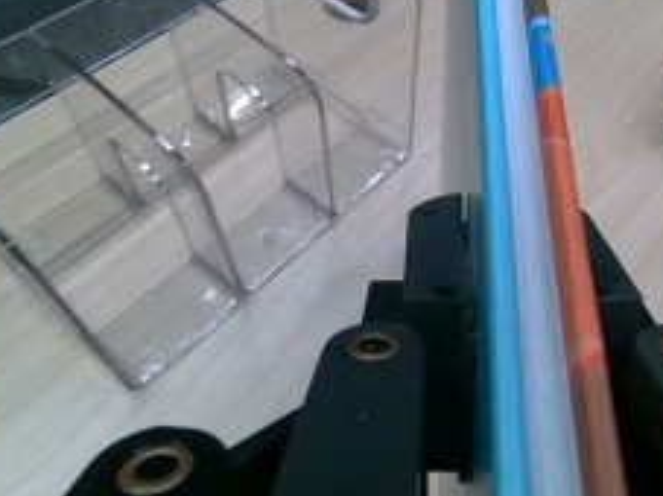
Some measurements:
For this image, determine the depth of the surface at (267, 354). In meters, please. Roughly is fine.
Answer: 0.39
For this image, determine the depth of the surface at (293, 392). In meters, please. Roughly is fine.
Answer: 0.37
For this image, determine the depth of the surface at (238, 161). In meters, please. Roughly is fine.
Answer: 0.47
